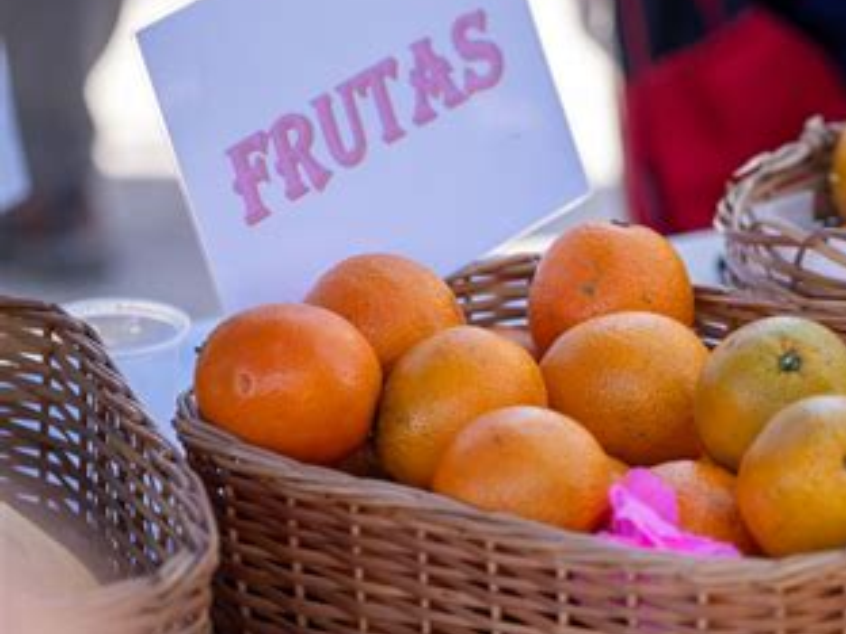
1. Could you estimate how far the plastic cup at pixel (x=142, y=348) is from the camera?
approximately 146.9 cm
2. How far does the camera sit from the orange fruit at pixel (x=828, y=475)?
approximately 108.0 cm
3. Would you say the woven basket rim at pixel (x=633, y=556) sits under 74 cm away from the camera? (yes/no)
no
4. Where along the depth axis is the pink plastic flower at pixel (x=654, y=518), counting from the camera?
approximately 110.1 cm
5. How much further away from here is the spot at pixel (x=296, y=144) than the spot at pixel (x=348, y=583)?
approximately 22.8 cm
